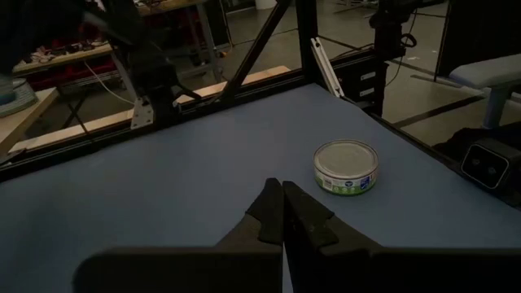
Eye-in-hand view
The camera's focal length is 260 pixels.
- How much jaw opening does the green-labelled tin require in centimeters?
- 7.7 cm
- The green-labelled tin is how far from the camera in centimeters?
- 35.6 cm
